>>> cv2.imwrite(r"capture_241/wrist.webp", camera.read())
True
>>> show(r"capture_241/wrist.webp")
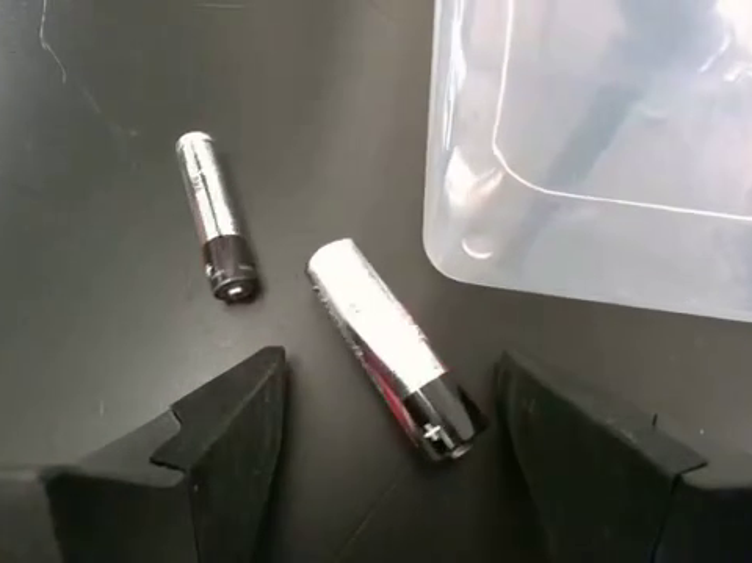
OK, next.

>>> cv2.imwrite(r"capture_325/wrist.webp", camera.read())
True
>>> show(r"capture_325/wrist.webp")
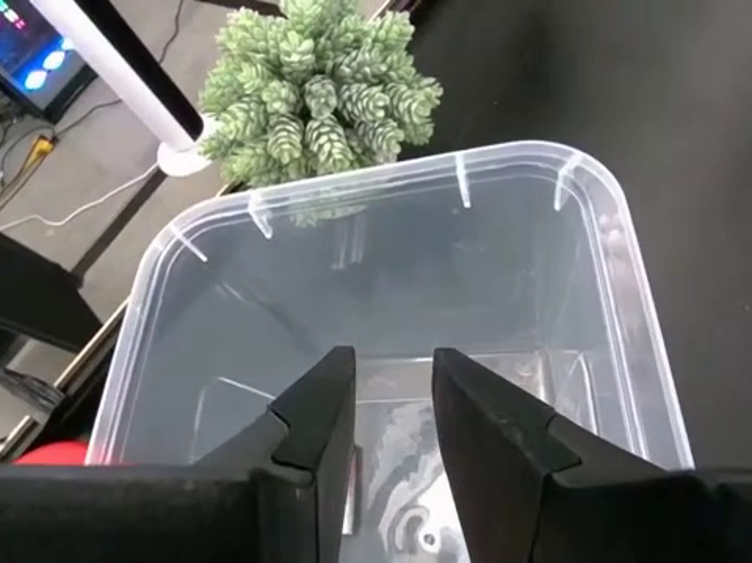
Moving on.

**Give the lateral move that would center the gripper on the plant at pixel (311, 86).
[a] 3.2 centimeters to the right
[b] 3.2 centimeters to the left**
[b]

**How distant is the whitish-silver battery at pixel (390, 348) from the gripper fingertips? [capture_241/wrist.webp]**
1.3 centimeters.

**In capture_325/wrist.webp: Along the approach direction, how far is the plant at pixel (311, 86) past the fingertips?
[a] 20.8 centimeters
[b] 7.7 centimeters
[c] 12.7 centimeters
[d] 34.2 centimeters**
[a]

